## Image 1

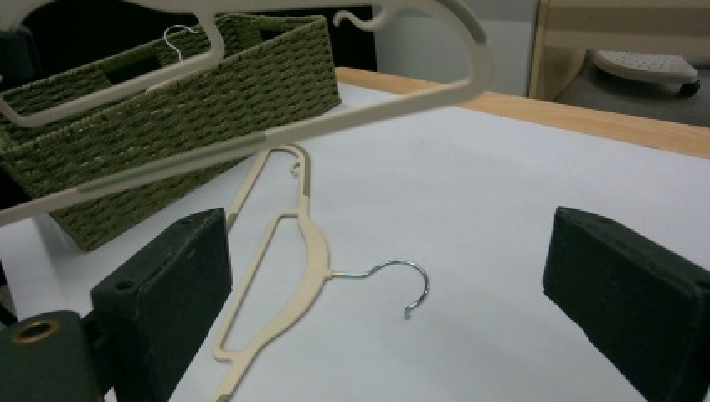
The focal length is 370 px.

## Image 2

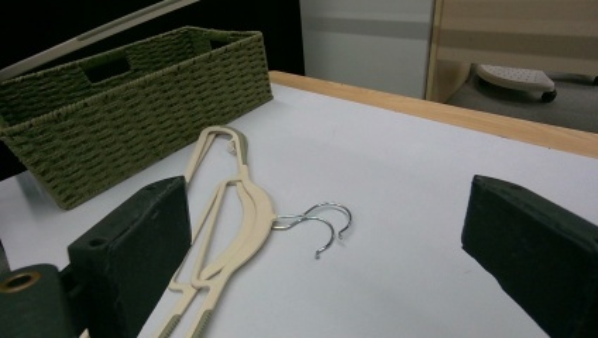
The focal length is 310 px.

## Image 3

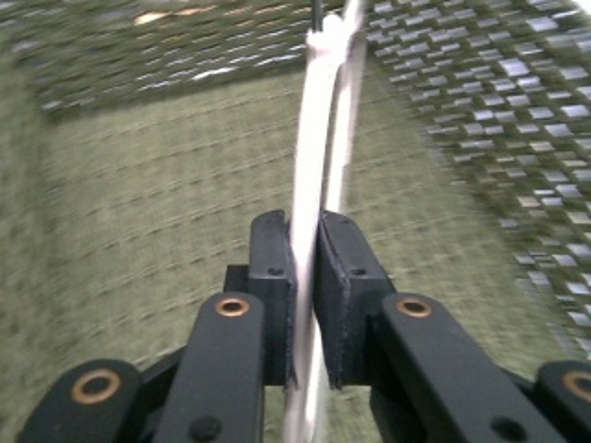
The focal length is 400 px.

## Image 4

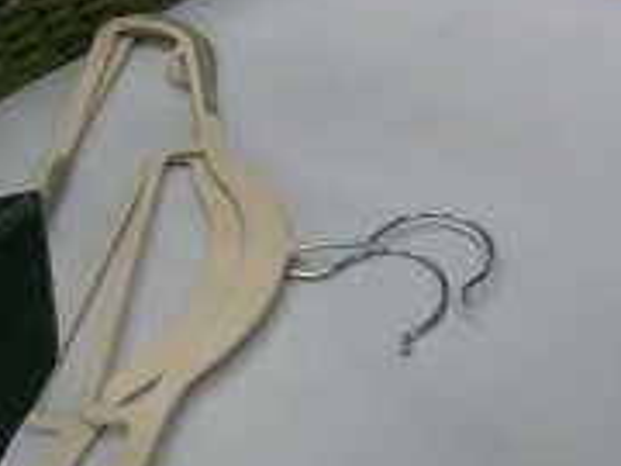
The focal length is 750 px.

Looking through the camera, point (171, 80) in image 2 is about 43.7 cm away.
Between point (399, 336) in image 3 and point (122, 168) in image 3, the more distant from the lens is point (122, 168) in image 3.
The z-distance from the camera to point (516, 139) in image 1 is 39.5 cm.
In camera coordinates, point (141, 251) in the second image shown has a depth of 6.9 cm.
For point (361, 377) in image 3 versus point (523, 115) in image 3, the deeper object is point (523, 115) in image 3.
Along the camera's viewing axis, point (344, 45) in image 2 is 161.7 cm out.
